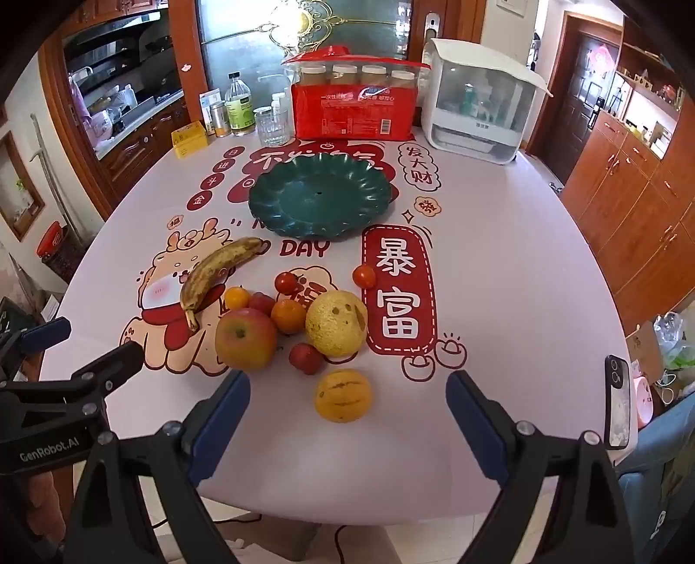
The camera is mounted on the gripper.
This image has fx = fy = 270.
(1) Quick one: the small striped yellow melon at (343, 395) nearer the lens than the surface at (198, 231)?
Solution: Yes
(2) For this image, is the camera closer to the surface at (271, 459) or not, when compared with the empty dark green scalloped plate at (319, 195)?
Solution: Yes
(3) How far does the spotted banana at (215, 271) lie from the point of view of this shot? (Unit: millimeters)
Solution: 318 mm
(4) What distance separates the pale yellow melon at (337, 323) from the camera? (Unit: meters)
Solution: 0.236 m
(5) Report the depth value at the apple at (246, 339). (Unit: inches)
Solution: 9.5 in
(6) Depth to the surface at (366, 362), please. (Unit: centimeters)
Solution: 28.6 cm
